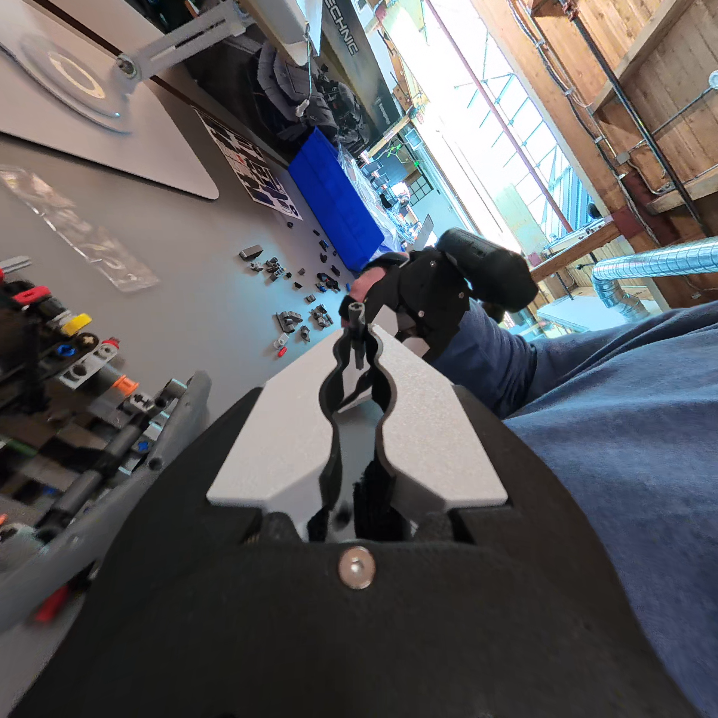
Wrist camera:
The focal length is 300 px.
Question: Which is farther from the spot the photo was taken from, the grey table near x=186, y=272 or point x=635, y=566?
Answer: The grey table near x=186, y=272.

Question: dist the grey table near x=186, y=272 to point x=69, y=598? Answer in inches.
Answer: 8.4 inches.

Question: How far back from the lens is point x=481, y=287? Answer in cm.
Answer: 20.7 centimeters.

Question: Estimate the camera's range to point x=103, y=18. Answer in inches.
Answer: 13.9 inches.

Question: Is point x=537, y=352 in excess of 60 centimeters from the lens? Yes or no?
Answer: No.

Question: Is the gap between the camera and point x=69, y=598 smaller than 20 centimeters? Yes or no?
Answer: Yes.

